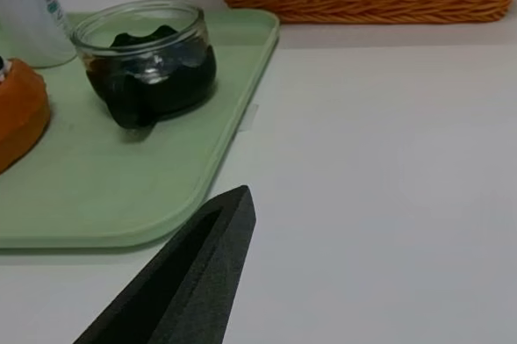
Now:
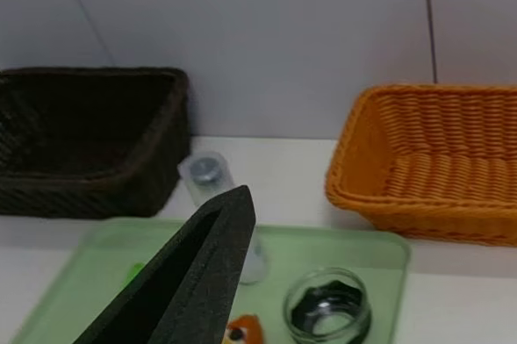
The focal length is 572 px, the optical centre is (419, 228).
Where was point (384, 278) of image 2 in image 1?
[241, 53]
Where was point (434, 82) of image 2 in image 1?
out of view
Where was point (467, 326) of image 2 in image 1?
[354, 86]
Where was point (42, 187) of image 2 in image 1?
out of view
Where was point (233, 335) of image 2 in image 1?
out of view
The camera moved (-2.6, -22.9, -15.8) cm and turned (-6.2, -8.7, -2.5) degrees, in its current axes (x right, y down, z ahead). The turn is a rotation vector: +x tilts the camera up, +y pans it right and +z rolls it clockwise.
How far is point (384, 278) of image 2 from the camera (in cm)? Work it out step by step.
Same point in image 1: (241, 53)
Lens distortion: small
Corrected for the turn = (241, 53) rotated by (6.2, 8.7, 2.5) degrees = (337, -16)
Shift in y = -16 − 278 = -294 px
Pixels from centre = -16 − 228 = -244 px
Depth = (focal length × move down − pixels from centre × move ahead) / shift = (572 × (-22.9) − (-244) × (-15.8)) / (-294) = (-13098.8 − 3855.2) / (-294) = -16954 / (-294) = 57.7 cm
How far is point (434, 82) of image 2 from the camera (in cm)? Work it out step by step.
Same point in image 1: out of view, so can't triangulate
Depth by eye ≈ 64.7 cm
